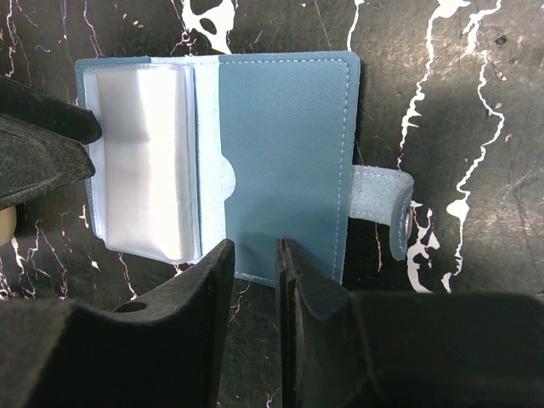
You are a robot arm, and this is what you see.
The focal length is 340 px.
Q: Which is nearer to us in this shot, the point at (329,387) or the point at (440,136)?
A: The point at (329,387).
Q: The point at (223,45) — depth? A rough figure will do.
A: ~14 cm.
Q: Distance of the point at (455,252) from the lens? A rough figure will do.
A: ~12 cm.
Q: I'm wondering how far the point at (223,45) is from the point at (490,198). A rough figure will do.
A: ~12 cm.
